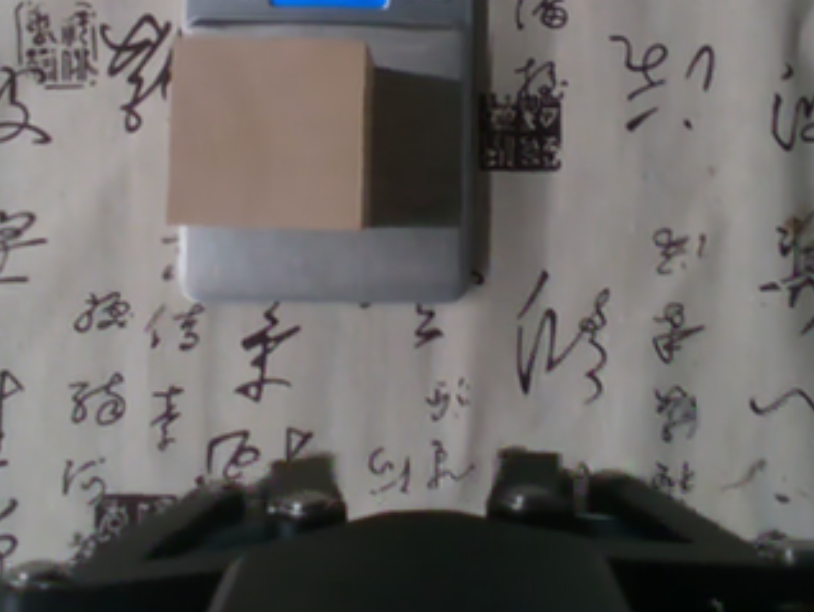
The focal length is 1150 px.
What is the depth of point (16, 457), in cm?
40.6
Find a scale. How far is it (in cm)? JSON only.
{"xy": [392, 3], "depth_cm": 40.4}
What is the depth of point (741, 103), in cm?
41.2
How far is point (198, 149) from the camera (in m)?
0.338
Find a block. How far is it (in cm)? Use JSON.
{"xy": [267, 96], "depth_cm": 34.0}
